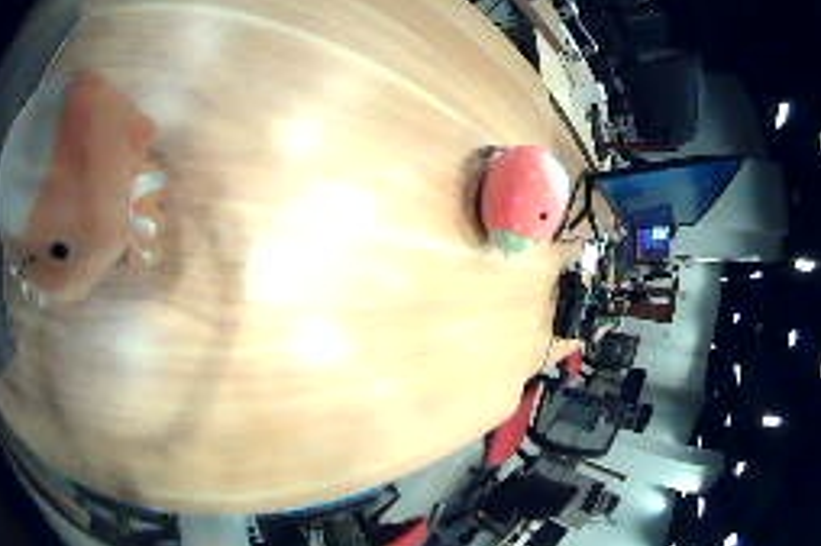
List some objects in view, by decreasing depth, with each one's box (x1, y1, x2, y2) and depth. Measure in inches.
1. red chair: [562, 352, 585, 378]; 61.3 in
2. red chair: [482, 378, 546, 468]; 36.8 in
3. orange plush toy: [478, 145, 572, 255]; 8.9 in

